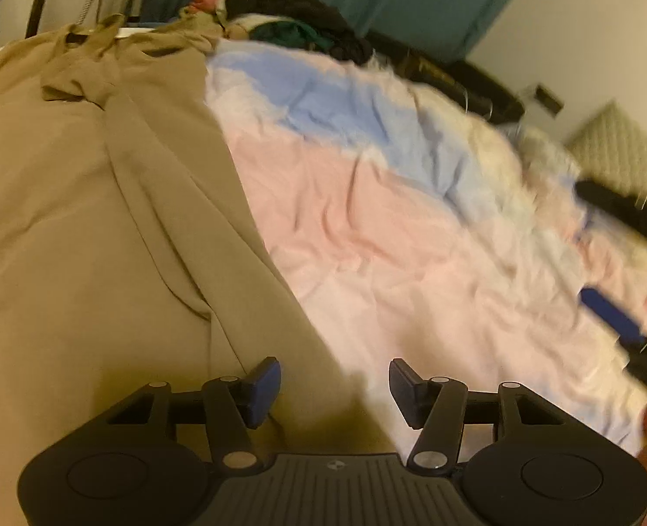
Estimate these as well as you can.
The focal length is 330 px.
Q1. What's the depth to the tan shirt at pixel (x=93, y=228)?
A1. Approx. 15.1 cm

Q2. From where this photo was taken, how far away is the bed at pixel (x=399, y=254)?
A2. Approx. 24.8 cm

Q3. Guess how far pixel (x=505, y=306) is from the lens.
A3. Approx. 27.6 cm

